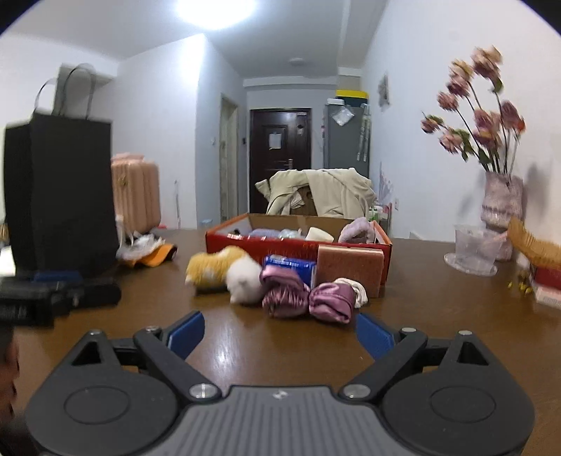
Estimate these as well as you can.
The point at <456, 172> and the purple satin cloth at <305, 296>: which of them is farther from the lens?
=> point at <456, 172>
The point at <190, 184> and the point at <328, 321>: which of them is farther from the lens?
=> point at <190, 184>
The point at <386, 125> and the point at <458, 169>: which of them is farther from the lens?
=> point at <386, 125>
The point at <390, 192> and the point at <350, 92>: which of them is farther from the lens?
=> point at <350, 92>
